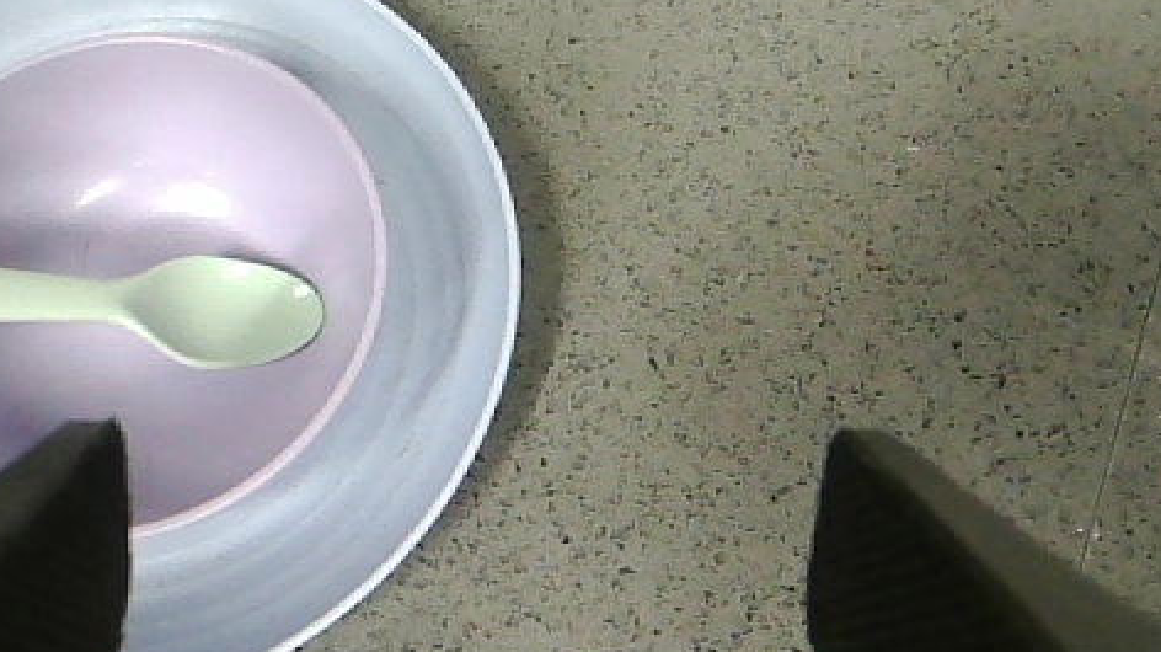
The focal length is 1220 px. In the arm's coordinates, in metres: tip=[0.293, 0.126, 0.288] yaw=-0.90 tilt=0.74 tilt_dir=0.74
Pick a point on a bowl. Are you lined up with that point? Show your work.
Bowl: at (249, 562)
Going straight down, the gripper lands at: (514, 614)
Gap right in the picture ≈ -0.068 m
Gap up in the picture ≈ 0.012 m
Picture right, in the arm's axes = (cos(yaw), sin(yaw)) = (cos(-0.90), sin(-0.90)) = (0.622, -0.783)
Picture up, in the arm's axes = (-sin(yaw), cos(yaw)) = (0.783, 0.622)
Move = gap right · picture right + gap up · picture up = -0.068 · (0.622, -0.783) + 0.012 · (0.783, 0.622) = (-0.033, 0.061) m
New position = tip + move = (0.293, 0.126) + (-0.033, 0.061) = (0.260, 0.187) m
Distance to move = √((-0.033)² + 0.061²) = 0.069 m
Lined up (within 0.02 m)? 0.069 ≥ 0.02, so no
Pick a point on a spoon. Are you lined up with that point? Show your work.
Spoon: at (217, 311)
Going straight down, the gripper lands at: (514, 614)
Gap right in the picture ≈ -0.081 m
Gap up in the picture ≈ 0.077 m
Picture right, in the arm's axes = (cos(yaw), sin(yaw)) = (cos(-0.90), sin(-0.90)) = (0.622, -0.783)
Picture up, in the arm's axes = (-sin(yaw), cos(yaw)) = (0.783, 0.622)
Move = gap right · picture right + gap up · picture up = -0.081 · (0.622, -0.783) + 0.077 · (0.783, 0.622) = (0.010, 0.111) m
New position = tip + move = (0.293, 0.126) + (0.010, 0.111) = (0.303, 0.237) m
Distance to move = √(0.010² + 0.111²) = 0.111 m
Lined up (within 0.02 m)? 0.111 ≥ 0.02, so no
